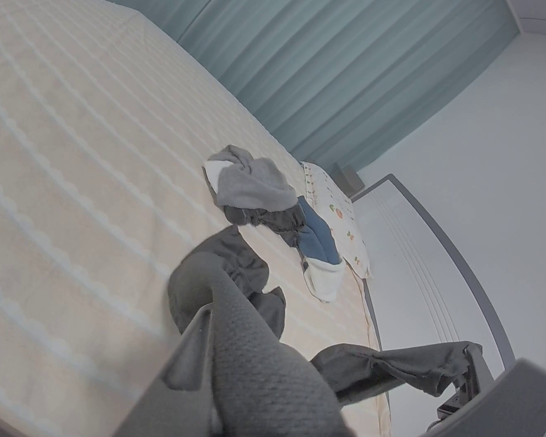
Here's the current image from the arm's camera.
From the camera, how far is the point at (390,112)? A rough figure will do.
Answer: roughly 146 cm
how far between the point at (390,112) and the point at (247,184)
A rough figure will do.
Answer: roughly 159 cm
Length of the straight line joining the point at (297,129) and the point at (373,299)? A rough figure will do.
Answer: roughly 123 cm
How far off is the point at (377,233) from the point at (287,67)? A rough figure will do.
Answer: roughly 119 cm
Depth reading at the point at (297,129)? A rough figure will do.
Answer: roughly 155 cm
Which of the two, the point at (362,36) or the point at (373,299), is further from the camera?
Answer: the point at (362,36)
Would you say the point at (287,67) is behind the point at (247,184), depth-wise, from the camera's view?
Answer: yes
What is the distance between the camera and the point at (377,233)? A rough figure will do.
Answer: roughly 116 cm
